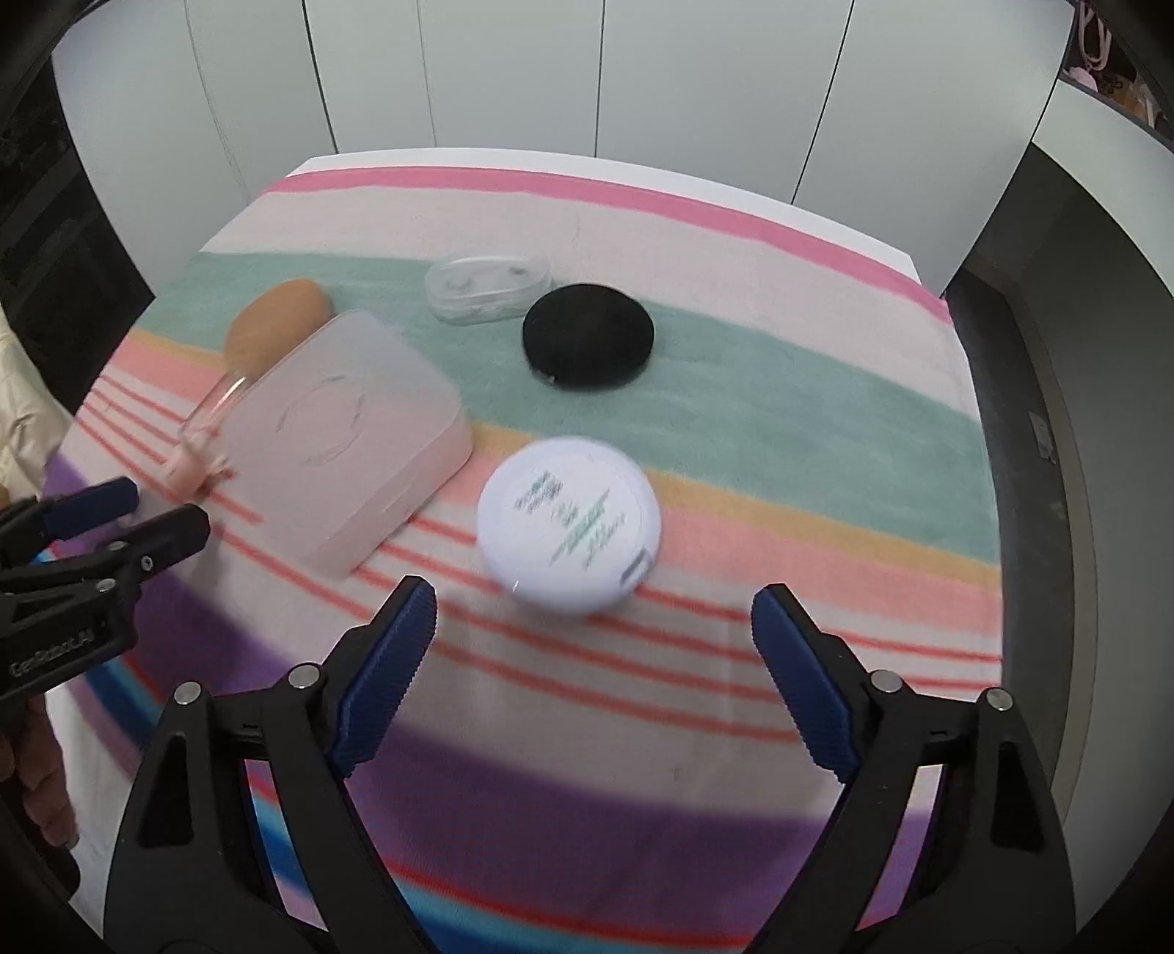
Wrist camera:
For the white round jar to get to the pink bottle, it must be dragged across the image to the left.
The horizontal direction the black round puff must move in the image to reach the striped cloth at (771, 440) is right.
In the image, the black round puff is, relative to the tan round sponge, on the right.
